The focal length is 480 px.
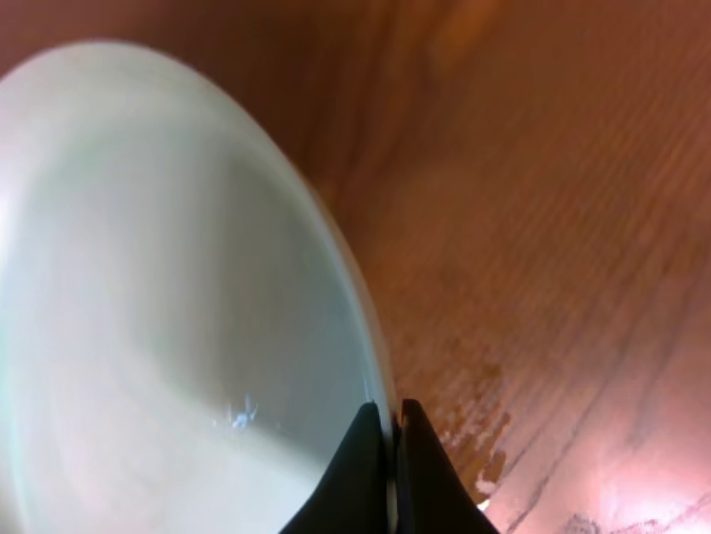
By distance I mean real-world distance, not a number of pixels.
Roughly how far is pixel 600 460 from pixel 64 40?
357mm

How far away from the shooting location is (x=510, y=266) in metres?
0.22

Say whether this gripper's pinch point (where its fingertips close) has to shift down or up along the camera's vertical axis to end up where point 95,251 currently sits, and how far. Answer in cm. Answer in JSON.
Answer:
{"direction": "up", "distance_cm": 3.9}

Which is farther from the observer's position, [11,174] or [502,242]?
[502,242]

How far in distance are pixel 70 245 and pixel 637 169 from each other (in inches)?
8.59

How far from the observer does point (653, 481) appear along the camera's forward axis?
8.27 inches

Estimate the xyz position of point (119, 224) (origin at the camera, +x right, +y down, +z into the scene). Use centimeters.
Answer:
(-6.2, -1.1, 13.0)

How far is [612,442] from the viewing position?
21.4cm

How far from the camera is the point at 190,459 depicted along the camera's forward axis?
127mm

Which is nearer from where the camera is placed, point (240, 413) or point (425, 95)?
point (240, 413)

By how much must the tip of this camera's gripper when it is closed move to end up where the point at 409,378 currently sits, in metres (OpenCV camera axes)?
(0.022, 0.021, 0.143)

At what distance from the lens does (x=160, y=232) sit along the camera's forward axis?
0.412 ft

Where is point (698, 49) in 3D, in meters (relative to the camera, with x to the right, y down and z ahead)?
(0.147, -0.093, 0.196)

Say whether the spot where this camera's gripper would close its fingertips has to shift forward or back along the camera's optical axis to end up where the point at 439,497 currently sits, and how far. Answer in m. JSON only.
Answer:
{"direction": "back", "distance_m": 0.035}

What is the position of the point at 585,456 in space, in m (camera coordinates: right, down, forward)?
(0.108, 0.088, 0.217)

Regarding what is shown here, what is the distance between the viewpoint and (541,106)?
0.21 meters

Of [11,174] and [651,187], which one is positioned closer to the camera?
[11,174]

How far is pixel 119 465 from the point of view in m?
0.14

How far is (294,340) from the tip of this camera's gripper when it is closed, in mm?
33

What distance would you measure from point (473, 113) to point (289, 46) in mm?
98

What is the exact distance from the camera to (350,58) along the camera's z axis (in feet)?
0.77

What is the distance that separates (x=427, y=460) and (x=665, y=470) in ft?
0.66

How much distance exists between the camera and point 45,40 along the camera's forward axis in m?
0.28

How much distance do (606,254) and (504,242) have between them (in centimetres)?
4.5

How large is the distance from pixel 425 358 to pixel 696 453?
0.13 metres
